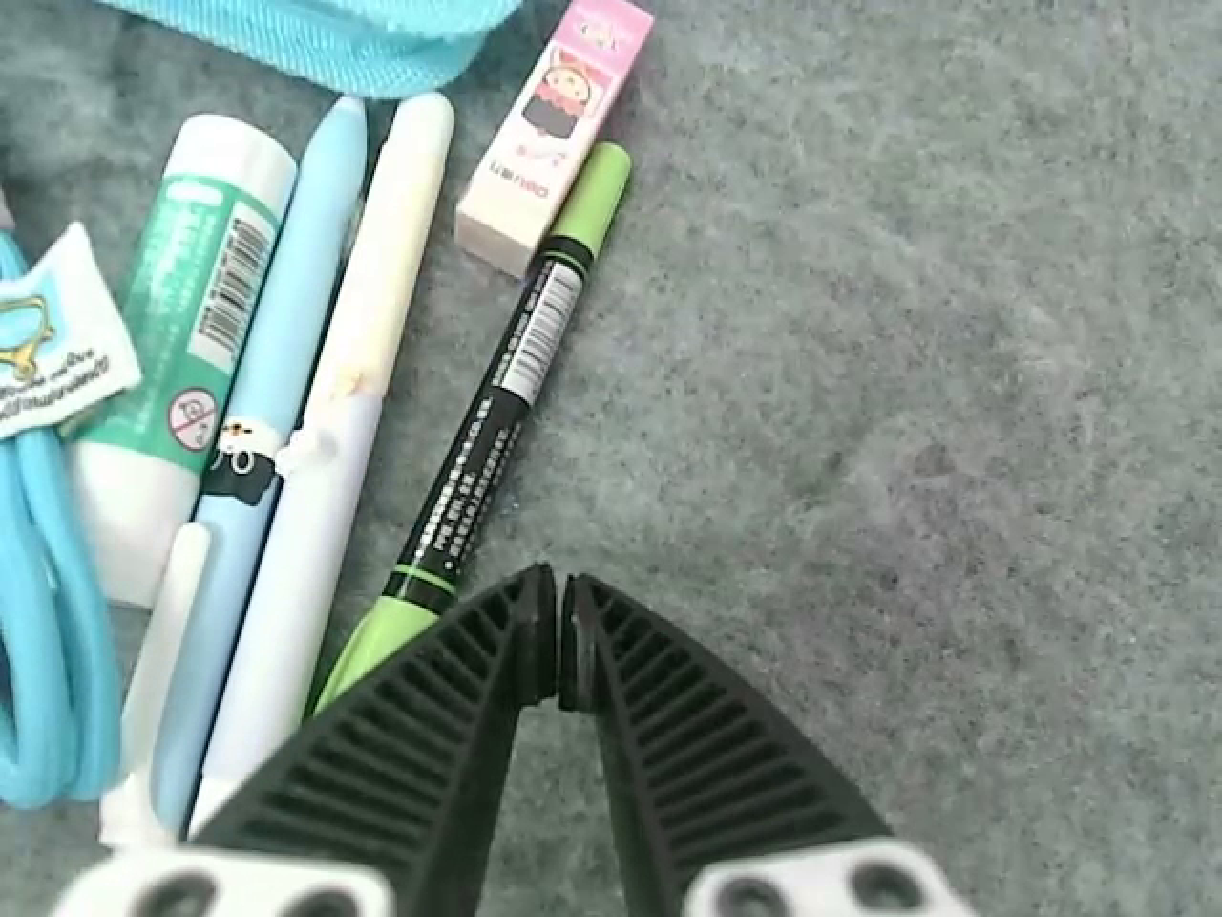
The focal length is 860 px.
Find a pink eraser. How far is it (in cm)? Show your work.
Location: (516, 191)
Endpoints: (511, 107), (589, 149)
Apparent size = √((589 − 511)² + (149 − 107)²) = 89 px
Actual size ≈ 1.6 cm
Distance from the camera = focal length × actual size ÷ apparent size = 860 × 1.6 ÷ 89 = 15.5 cm
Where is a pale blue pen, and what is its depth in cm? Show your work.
Location: (291, 316)
Endpoints: (153, 802), (347, 98)
Apparent size = √((347 − 153)² + (802 − 98)²) = 730 px
Actual size ≈ 12.5 cm
Distance from the camera = focal length × actual size ÷ apparent size = 860 × 12.5 ÷ 730 = 14.7 cm
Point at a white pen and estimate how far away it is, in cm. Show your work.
Location: (325, 459)
Endpoints: (280, 454), (363, 476)
Apparent size = √((363 − 280)² + (476 − 454)²) = 86 px
Actual size ≈ 1.4 cm
Distance from the camera = focal length × actual size ÷ apparent size = 860 × 1.4 ÷ 86 = 14.0 cm
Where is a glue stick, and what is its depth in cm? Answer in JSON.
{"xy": [142, 453], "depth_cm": 13.0}
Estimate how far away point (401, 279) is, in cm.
15.5
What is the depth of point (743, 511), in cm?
16.5
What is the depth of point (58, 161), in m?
0.157
